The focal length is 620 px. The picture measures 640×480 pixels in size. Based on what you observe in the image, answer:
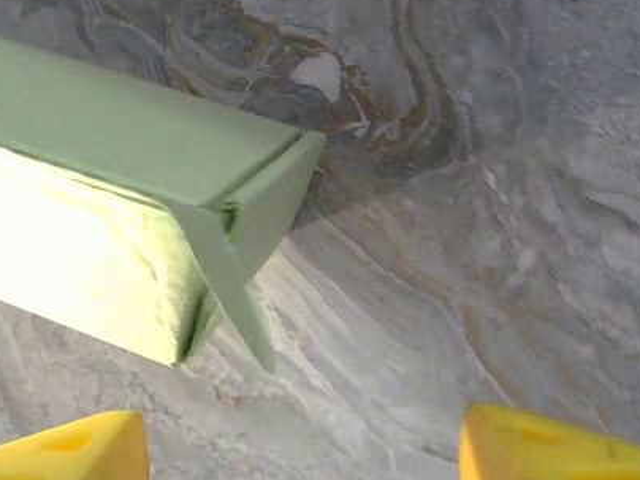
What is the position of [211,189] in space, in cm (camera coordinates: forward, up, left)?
(13.9, 1.2, 2.5)

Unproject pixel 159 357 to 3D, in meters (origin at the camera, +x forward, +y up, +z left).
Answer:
(0.138, -0.026, 0.036)

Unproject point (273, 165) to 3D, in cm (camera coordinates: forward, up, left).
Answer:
(17.9, 2.2, 1.4)

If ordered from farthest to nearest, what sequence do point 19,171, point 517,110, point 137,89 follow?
point 517,110, point 137,89, point 19,171

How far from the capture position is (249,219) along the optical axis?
0.515 feet

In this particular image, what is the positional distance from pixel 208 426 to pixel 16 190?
0.125 meters

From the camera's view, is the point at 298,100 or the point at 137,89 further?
the point at 298,100

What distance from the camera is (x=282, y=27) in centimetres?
24.8

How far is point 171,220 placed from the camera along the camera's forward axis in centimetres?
12.1

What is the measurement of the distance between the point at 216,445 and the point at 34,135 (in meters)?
0.130

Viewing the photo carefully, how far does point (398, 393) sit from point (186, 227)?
123 millimetres

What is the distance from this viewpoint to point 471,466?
9.2cm

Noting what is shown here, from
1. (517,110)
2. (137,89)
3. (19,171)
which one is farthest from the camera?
(517,110)

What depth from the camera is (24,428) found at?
0.740ft

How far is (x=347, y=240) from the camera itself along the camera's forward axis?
23.0 centimetres

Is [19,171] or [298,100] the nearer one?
[19,171]

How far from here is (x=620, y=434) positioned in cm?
21.0

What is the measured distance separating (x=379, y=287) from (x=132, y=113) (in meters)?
0.105

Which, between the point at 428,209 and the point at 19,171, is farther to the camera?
the point at 428,209

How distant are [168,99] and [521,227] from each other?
13.4 centimetres

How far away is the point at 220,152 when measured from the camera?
16.8 cm

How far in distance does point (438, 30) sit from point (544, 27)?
0.041m

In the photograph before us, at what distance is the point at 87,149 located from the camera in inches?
5.46
